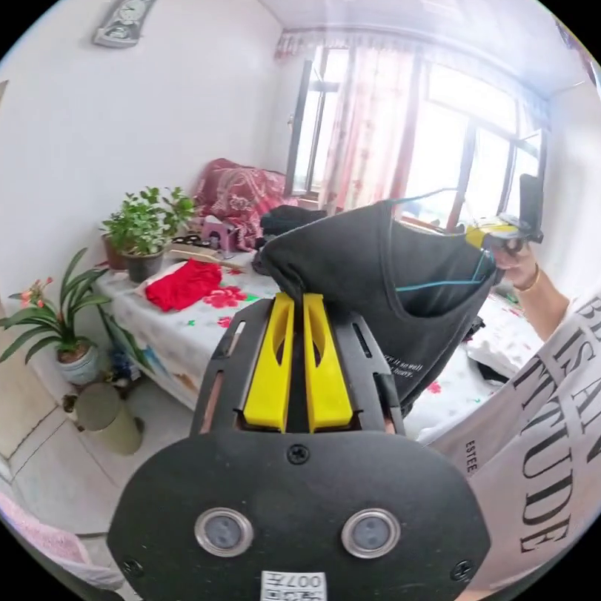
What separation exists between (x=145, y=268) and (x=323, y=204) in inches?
69.27

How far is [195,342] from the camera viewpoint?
24.33 inches

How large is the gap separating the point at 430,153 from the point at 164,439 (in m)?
3.25

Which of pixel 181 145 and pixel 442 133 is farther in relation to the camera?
pixel 442 133

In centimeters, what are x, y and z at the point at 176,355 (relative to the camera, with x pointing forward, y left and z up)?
(62.6, 42.5, -19.0)

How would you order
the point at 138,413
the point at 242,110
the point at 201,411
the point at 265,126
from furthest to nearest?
the point at 265,126 > the point at 242,110 > the point at 138,413 > the point at 201,411

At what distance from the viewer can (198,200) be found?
1.38 meters

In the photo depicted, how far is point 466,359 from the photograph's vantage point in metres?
0.71

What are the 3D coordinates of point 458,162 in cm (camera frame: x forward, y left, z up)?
(153.7, -170.4, 146.4)

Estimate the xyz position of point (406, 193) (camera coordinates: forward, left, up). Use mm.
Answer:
(1671, -1012, 1016)

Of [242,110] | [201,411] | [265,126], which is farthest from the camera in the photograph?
[265,126]

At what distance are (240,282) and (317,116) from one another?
187.6 centimetres

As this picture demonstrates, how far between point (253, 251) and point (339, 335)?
1.49m

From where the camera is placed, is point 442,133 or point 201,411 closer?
point 201,411

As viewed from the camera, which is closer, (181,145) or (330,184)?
(181,145)

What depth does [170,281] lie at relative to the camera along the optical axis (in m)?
0.81

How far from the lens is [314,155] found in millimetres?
1800

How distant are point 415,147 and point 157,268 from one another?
7.579 ft

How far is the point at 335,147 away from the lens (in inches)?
67.11

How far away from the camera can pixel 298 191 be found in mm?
1934

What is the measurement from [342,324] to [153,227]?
37.41 inches

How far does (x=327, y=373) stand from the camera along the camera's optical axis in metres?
0.08

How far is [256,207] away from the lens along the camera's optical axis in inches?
57.56
